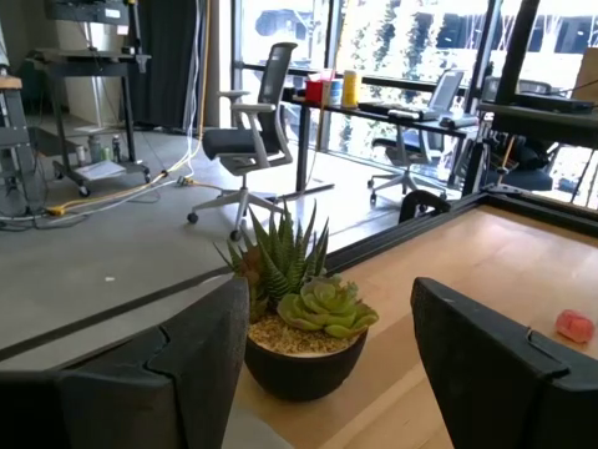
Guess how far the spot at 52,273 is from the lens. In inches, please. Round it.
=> Roughly 81 inches from the viewpoint.
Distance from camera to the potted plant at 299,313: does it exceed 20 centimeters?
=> Yes.
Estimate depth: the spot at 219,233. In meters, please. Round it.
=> The spot at 219,233 sits about 2.58 meters away.
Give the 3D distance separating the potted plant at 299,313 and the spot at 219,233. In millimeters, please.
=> They're about 2335 millimeters apart.
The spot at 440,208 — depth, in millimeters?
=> Depth: 679 millimeters.
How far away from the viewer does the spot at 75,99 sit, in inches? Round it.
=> I'd say 168 inches.
